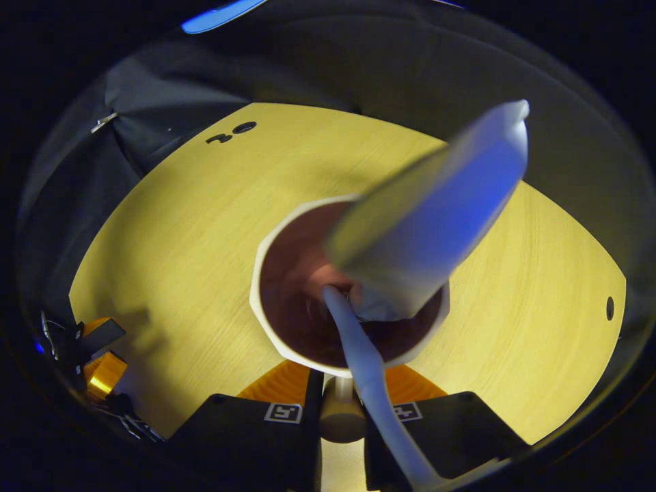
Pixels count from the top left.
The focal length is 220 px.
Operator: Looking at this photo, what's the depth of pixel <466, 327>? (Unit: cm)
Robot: 16.5
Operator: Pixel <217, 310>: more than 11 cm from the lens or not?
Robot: yes
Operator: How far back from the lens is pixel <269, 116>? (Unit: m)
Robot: 0.399
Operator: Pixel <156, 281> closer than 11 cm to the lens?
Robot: no
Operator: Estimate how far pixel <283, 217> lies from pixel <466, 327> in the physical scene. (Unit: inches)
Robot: 9.3
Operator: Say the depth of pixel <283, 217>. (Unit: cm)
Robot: 25.1
